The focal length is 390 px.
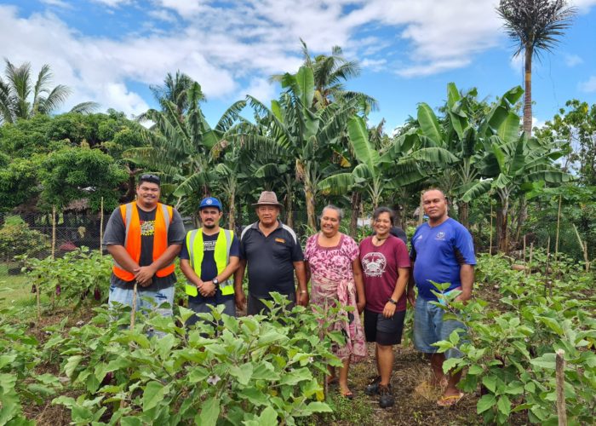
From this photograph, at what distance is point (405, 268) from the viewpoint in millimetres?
3148

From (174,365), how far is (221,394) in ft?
0.69

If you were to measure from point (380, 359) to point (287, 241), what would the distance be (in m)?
1.24

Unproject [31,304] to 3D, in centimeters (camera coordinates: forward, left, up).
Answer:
(678, 464, -159)

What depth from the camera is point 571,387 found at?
1.62 metres

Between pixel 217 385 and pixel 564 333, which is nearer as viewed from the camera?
pixel 217 385

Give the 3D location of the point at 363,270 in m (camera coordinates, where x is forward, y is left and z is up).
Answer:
(3.28, -0.55, -0.48)

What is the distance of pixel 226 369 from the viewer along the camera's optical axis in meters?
1.41

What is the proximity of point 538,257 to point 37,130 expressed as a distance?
2160 cm

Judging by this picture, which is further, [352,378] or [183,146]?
[183,146]

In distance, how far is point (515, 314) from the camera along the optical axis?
8.38 feet

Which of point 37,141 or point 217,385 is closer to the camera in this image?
point 217,385

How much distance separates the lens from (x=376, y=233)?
328 cm

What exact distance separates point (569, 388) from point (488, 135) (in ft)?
34.3

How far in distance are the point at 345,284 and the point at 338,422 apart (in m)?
0.98

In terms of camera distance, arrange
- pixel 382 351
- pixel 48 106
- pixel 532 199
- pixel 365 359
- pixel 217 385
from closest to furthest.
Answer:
pixel 217 385
pixel 382 351
pixel 365 359
pixel 532 199
pixel 48 106

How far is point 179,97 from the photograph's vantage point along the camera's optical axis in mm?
23812

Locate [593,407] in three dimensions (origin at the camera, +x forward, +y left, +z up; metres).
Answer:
(1.57, -1.19, -0.78)

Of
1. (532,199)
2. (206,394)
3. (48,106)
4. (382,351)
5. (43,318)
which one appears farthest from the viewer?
(48,106)

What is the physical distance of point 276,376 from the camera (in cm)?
143

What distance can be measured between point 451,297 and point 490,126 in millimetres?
9761

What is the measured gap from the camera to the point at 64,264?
5.09 metres

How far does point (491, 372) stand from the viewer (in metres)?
2.12
